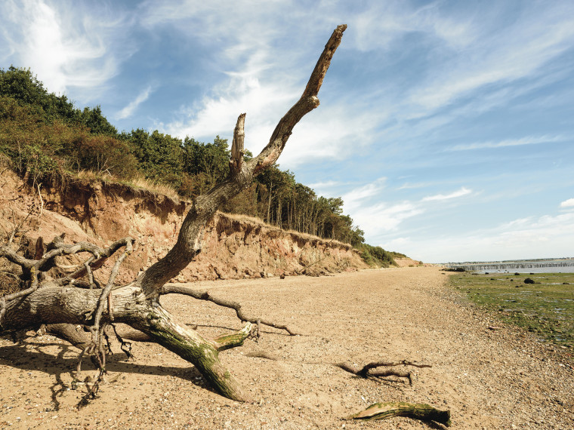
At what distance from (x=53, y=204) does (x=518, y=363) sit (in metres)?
16.8

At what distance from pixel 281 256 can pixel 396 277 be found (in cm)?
1376

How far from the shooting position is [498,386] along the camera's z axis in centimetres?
544

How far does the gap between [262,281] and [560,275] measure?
38.3m

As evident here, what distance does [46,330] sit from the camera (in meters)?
5.46

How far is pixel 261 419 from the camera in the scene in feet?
11.9

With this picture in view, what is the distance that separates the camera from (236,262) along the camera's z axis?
21.6 m

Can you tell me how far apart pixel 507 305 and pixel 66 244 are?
56.5 feet

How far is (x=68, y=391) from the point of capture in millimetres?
3620

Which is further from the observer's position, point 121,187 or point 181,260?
point 121,187

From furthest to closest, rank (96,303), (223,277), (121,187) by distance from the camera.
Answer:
(223,277) > (121,187) > (96,303)

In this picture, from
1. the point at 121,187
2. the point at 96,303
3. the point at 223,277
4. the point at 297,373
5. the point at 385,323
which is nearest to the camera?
the point at 96,303

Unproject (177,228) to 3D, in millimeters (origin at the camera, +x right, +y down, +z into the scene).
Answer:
(-6483, 784, 17895)

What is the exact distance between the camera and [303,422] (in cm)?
371

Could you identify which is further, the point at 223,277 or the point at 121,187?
the point at 223,277

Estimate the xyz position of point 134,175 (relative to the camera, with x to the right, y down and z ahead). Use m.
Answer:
(-10.05, -2.60, 19.90)

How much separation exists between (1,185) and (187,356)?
11.6 meters

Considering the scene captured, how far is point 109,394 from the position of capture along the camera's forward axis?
12.2 ft

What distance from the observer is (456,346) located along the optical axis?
7.49 m

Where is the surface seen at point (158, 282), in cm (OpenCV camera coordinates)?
(-184, 97, 433)

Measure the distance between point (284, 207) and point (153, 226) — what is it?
23.5 metres

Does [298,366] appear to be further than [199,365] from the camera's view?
Yes

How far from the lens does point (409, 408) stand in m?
3.97
